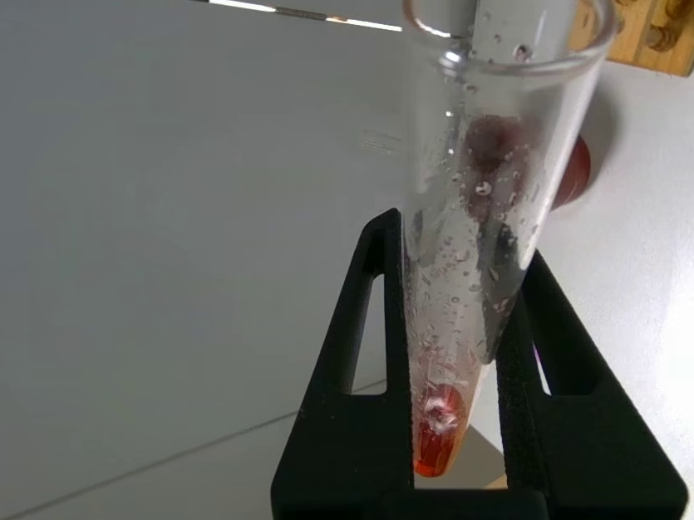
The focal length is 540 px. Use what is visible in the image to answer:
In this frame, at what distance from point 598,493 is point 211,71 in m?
0.40

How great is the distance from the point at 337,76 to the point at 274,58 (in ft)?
0.20

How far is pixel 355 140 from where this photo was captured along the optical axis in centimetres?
50.3

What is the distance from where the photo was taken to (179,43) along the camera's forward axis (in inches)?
15.12

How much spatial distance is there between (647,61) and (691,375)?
0.775 feet

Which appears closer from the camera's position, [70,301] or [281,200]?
[70,301]

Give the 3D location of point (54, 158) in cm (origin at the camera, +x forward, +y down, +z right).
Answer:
(37.6, -6.9, -19.5)

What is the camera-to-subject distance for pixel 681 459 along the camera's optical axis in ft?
1.30

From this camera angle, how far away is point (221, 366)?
53.2 cm

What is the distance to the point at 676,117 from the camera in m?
0.36

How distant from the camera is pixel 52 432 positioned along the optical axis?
460 mm

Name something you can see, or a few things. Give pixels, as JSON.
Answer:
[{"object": "red tube", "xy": [479, 203]}]

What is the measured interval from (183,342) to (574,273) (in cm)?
35.5

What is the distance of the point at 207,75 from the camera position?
0.40 metres

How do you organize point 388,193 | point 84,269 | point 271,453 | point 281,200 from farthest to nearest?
point 271,453, point 388,193, point 281,200, point 84,269

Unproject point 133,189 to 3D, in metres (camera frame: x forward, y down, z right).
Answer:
(0.414, -0.053, -0.158)

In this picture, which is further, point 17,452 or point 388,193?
point 388,193

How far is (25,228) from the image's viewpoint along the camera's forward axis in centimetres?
38.6
